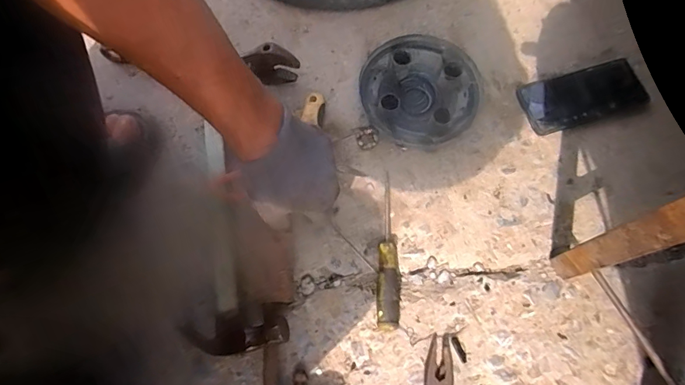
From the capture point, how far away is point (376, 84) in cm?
59.5

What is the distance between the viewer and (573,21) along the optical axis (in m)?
0.651

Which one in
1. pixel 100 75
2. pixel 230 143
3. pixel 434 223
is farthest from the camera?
pixel 100 75

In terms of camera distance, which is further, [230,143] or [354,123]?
[354,123]

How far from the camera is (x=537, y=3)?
2.177ft

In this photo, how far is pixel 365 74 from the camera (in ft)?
1.937

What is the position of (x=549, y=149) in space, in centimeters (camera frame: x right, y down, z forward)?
(28.0, -5.9, 58.4)

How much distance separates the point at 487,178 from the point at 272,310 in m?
0.320

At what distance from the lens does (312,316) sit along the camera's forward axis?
52.3cm

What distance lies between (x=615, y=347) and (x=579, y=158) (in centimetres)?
23.8

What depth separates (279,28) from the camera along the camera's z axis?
66.5 centimetres

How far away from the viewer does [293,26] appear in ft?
2.175

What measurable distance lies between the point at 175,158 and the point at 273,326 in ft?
0.903

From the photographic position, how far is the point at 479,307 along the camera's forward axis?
52.0 cm

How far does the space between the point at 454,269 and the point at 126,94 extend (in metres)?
0.522

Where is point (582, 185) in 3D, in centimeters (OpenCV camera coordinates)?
(31.4, -1.0, 56.6)

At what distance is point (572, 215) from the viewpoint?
55.2cm

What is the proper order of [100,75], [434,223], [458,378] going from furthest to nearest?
[100,75]
[434,223]
[458,378]

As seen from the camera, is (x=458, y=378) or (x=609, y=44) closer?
(x=458, y=378)

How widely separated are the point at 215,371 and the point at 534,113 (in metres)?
0.532

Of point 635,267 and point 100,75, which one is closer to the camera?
point 635,267

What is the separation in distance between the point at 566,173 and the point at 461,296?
21.9 cm

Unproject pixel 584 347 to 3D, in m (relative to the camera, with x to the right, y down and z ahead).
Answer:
(0.281, 0.180, 0.502)
